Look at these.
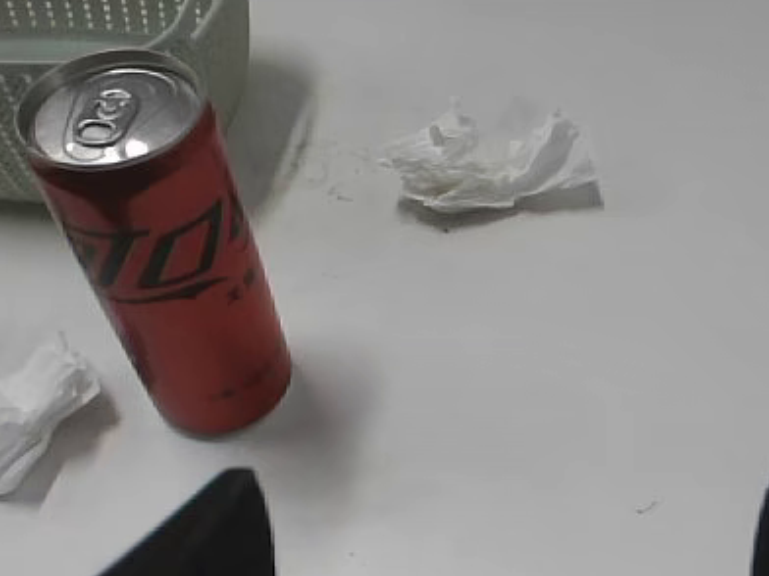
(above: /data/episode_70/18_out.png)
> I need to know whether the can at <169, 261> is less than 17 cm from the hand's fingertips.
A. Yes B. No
B
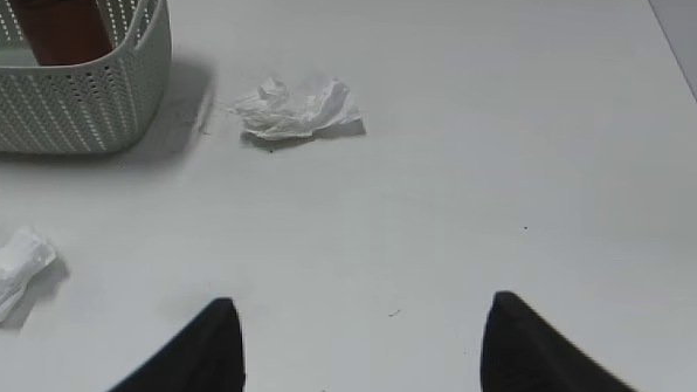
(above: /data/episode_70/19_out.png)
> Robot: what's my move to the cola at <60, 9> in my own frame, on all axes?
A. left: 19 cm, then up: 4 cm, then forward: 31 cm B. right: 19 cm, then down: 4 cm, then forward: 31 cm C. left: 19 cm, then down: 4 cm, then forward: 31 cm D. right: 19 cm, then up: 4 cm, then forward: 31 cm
A
